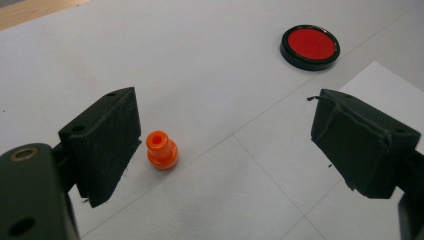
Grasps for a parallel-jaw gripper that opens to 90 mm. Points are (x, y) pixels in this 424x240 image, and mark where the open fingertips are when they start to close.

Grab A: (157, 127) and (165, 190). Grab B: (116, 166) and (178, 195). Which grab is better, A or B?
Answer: A

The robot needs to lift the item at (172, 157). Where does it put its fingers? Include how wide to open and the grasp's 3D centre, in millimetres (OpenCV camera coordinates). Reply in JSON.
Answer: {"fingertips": [[135, 157], [190, 154]], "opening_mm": 47, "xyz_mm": [-42, 31, 188]}

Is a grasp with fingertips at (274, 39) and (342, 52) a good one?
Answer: Yes

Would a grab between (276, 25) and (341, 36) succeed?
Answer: No

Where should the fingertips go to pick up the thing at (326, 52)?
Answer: [[273, 37], [344, 63]]

